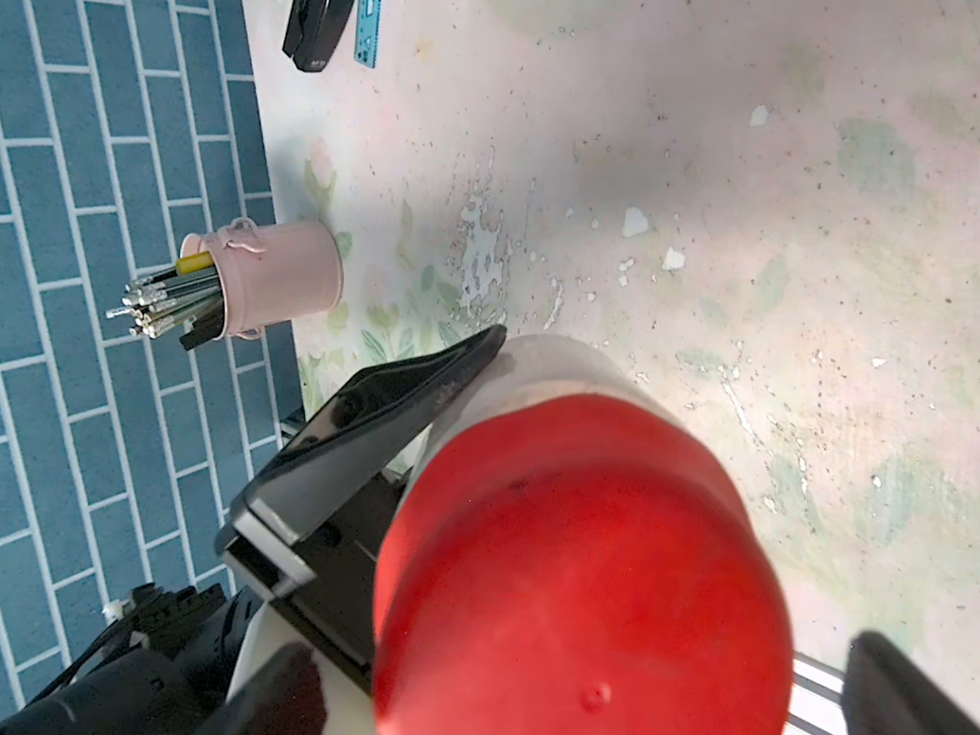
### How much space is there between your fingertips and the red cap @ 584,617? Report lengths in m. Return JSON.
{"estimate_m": 0.011}

